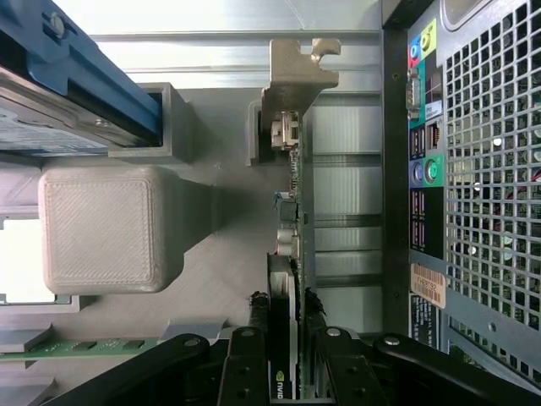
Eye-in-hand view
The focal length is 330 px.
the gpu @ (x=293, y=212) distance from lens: 14.7 cm
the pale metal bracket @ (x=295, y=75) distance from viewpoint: 9.1 cm
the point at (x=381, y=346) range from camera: 9.8 cm
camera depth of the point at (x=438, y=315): 20.2 cm
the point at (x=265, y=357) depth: 9.0 cm
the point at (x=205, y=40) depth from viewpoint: 21.4 cm
